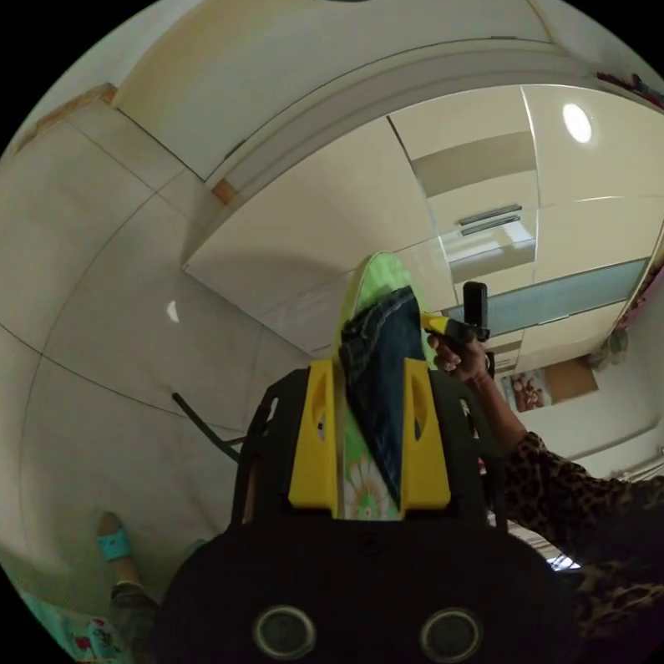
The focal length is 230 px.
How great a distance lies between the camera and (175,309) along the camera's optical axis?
753 millimetres

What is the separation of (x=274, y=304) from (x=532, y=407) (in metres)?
2.512

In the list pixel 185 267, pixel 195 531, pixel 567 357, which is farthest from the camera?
pixel 567 357

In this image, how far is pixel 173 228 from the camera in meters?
0.797

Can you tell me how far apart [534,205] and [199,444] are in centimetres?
138.5

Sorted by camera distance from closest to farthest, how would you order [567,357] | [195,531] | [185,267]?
[195,531] < [185,267] < [567,357]

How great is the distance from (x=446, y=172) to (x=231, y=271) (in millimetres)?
763

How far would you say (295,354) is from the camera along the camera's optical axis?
128.4 cm

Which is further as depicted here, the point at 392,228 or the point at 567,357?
the point at 567,357

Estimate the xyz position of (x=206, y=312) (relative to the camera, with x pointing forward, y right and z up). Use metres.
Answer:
(0.867, -0.494, 0.086)

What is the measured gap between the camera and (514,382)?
1.926 meters

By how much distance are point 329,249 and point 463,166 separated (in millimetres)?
481

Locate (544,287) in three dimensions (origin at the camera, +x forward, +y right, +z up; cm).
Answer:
(89.3, 107.5, 27.4)

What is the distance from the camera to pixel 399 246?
75.9cm

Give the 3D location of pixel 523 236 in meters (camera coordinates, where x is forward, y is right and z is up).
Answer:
(0.669, 0.703, 0.393)

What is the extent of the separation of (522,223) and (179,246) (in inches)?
50.31

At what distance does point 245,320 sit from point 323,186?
2.217 feet

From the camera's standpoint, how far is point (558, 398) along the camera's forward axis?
1.583 metres

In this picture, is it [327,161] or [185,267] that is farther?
[185,267]

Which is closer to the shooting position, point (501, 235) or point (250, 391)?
point (501, 235)

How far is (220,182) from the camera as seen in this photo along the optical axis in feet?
3.194

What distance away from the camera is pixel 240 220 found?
2.166 ft

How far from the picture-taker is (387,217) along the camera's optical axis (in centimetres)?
66.0
